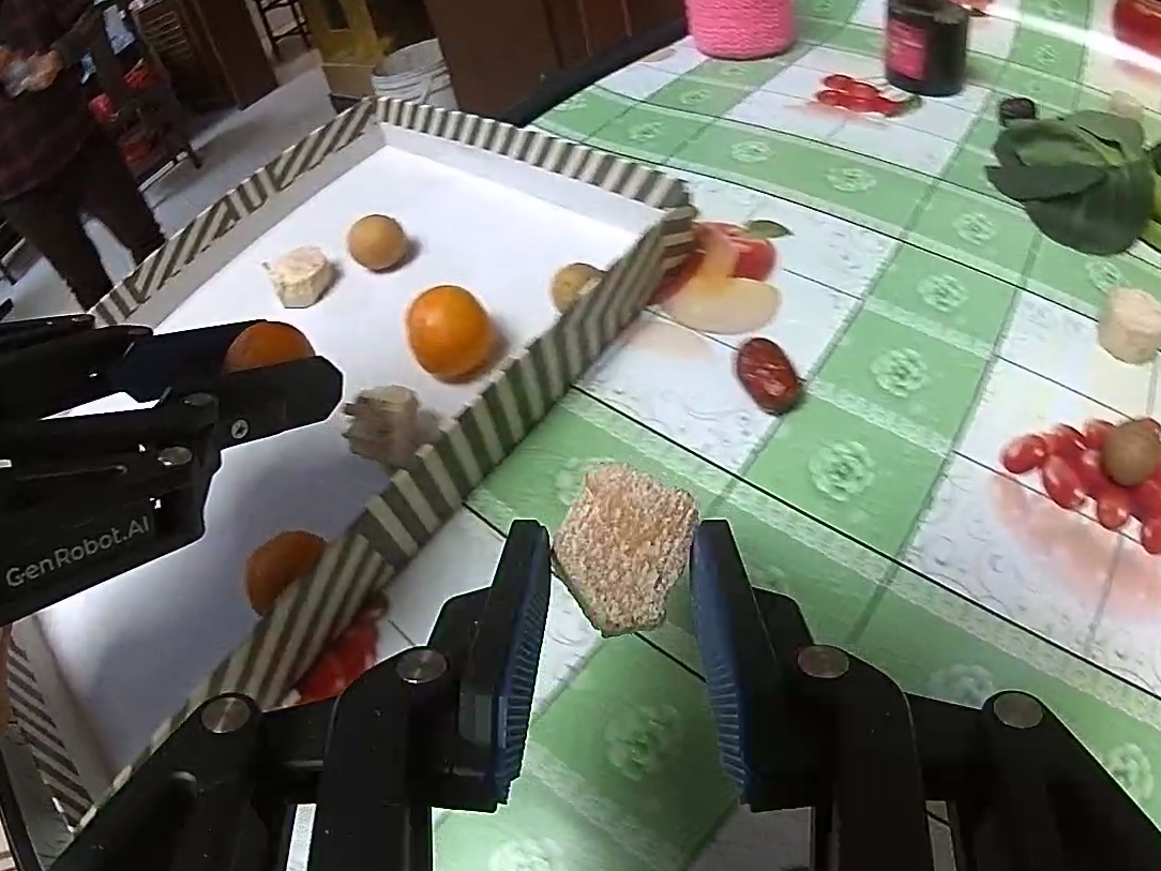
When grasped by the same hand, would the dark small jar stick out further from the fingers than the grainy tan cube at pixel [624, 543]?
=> yes
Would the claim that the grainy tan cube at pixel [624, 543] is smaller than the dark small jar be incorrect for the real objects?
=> no
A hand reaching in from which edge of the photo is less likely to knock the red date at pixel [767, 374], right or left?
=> left
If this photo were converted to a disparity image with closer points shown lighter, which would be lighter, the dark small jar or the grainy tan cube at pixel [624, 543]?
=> the grainy tan cube
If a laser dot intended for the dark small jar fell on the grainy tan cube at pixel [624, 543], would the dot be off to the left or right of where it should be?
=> left
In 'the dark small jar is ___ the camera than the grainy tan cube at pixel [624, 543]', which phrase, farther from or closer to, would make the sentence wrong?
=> closer to
